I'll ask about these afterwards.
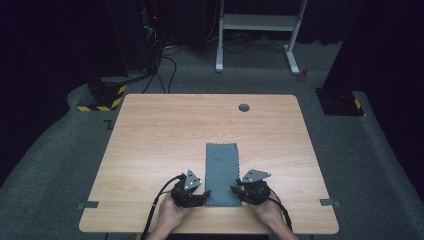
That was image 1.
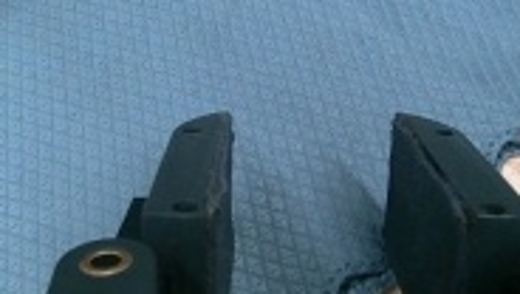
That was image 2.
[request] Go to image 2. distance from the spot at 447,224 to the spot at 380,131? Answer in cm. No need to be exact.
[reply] 5 centimetres
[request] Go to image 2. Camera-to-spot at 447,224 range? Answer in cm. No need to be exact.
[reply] 7 centimetres
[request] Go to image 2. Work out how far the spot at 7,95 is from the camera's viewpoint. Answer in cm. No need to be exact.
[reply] 13 centimetres
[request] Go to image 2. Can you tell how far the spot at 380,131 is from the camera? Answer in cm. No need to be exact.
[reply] 12 centimetres
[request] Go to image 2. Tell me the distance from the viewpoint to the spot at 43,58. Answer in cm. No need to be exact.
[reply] 13 centimetres
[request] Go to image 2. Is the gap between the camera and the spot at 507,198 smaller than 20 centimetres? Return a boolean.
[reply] true
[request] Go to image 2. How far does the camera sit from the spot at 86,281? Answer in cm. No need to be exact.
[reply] 6 centimetres
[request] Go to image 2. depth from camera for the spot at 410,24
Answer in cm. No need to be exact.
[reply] 13 centimetres
